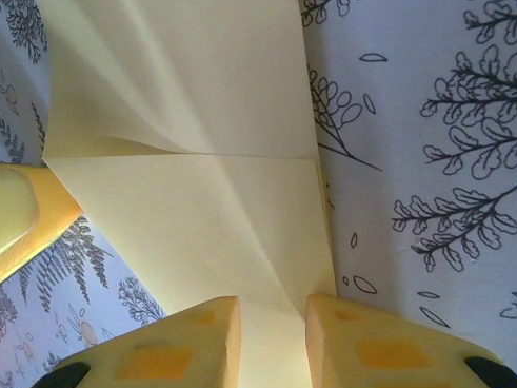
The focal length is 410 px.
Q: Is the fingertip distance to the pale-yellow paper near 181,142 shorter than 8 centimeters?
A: yes
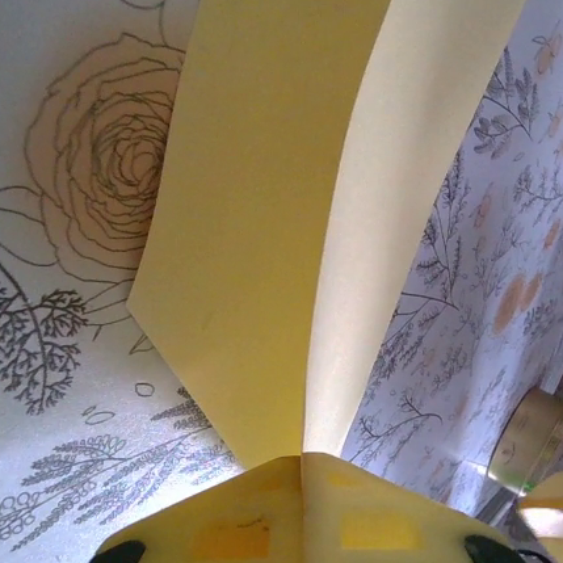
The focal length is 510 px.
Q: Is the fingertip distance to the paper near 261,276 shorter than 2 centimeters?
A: no
